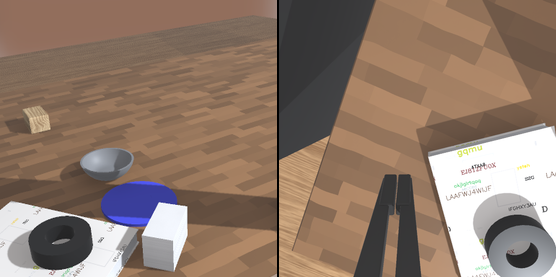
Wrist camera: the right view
Please report the distance between the lens and the book located at (495,190). [meters] Just the number. 0.239
Tell me the distance between the camera and the spot at (520,211). [meters] Just the number. 0.243
Work out how far the spot at (497,175) is from the camera's viewpoint. [meters] Just the number. 0.236
Depth reading at the spot at (529,206) in meters? Just the number. 0.241
Which of these is closer to the viewer: the spot at (356,204) or the spot at (524,94)? spot at (524,94)
Which is more close to camera, the spot at (498,124) or the spot at (354,249)? spot at (498,124)
